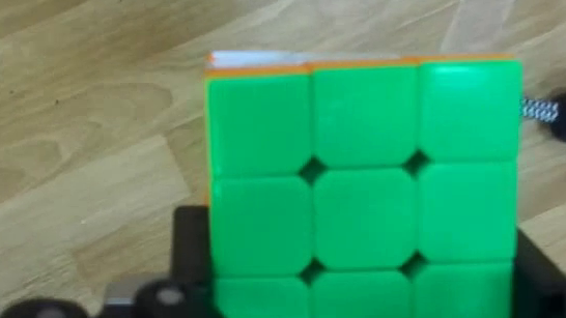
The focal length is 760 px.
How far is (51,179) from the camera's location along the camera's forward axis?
0.263 metres

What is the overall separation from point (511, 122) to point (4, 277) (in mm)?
196

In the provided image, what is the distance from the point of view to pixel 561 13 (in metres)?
0.283

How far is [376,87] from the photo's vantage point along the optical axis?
0.138 meters

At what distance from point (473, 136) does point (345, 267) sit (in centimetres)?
3.3

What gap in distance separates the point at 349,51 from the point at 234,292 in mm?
147

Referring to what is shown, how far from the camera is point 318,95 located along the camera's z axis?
0.451ft

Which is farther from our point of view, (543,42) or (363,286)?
(543,42)

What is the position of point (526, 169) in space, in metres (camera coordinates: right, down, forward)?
(0.090, 0.004, 0.296)

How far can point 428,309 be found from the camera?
147mm

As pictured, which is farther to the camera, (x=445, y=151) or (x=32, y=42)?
(x=32, y=42)

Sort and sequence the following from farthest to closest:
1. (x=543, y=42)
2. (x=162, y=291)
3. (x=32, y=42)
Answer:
(x=543, y=42) > (x=32, y=42) > (x=162, y=291)

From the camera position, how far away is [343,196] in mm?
142

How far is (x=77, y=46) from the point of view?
25.3 cm

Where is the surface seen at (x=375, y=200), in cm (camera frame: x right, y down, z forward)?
(1.7, 0.8, 14.2)

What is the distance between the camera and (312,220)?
142 millimetres

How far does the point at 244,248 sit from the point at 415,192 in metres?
0.033

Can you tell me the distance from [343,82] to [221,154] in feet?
0.083

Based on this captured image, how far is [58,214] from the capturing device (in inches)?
10.48

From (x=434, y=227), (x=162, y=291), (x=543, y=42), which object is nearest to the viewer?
(x=162, y=291)

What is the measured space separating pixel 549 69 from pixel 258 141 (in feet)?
0.597

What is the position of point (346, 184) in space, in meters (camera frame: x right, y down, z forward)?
(0.011, 0.005, 0.141)

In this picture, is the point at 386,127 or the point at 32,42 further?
the point at 32,42
